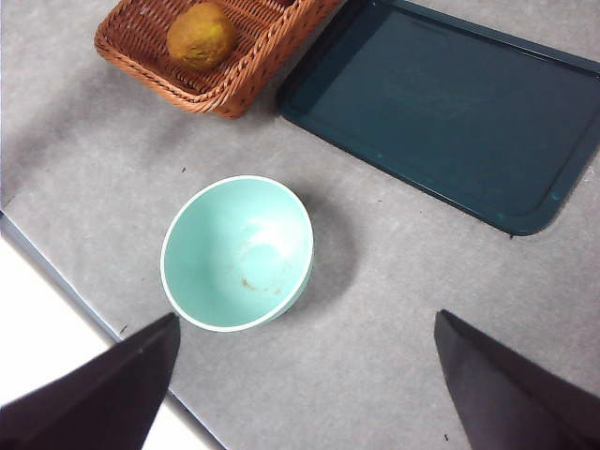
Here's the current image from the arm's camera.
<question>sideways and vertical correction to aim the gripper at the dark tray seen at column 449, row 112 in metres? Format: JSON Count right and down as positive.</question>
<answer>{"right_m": 0.122, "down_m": -0.029}</answer>
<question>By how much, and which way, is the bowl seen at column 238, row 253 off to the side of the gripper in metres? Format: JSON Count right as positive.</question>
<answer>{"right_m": -0.060}</answer>
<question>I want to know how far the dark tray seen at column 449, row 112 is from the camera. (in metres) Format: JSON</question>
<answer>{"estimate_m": 0.367}</answer>
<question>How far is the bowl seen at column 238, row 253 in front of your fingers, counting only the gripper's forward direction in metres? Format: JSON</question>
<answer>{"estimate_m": 0.226}</answer>
